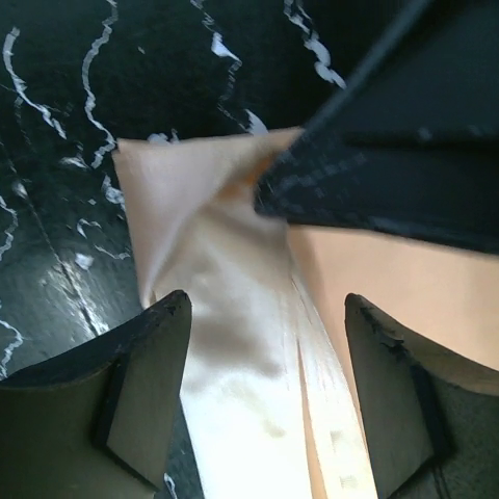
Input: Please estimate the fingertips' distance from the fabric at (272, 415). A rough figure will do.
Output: About 7 cm.
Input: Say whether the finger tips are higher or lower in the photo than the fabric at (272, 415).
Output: Higher.
